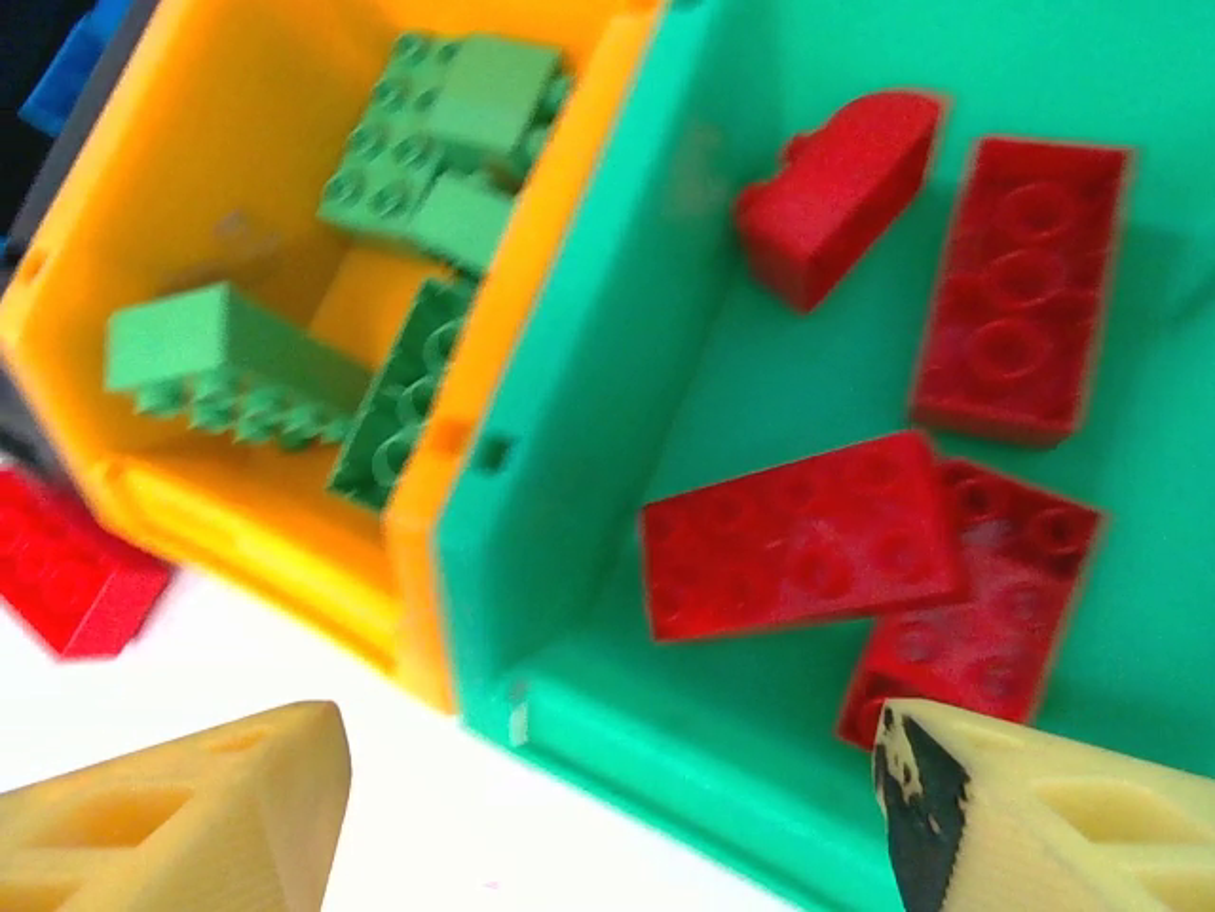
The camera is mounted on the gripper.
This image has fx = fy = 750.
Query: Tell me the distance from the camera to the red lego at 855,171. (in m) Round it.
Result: 0.17 metres
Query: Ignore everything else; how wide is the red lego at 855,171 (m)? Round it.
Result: 0.03 metres
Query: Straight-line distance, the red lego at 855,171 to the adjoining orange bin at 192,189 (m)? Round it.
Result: 0.16 metres
